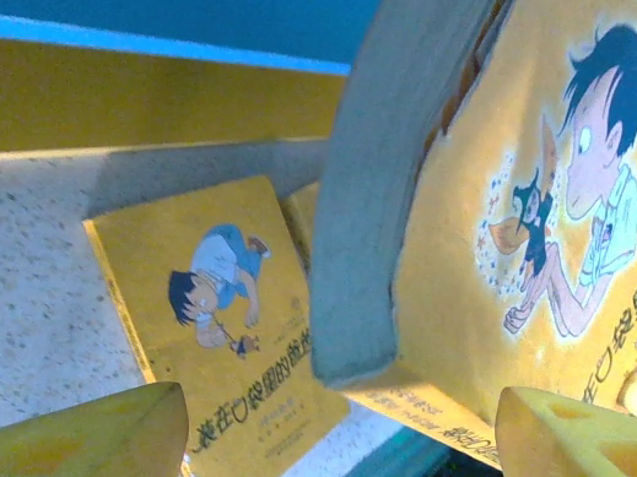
**Question:** How far into the scene is the flat yellow books @ <217, 334>, counting from the camera (millimeters)?
**Answer:** 329 mm

**Question:** Calculate the distance from the point at <338, 456> to the raised yellow book @ <555, 211>. Answer in millimeters.
**Answer:** 345 mm

**Question:** the depth at the raised yellow book @ <555, 211> (millimeters)?
**Answer:** 116 mm

**Question:** The point at <392, 469> — depth (millimeters)?
**Answer:** 447 mm

**Question:** Tell me the distance between the camera and the point at <590, 265>. Answer in millimeters.
**Answer:** 141 mm

**Question:** Which is the far one, the point at <5, 186> or the point at <624, 261>?
**Answer:** the point at <5, 186>

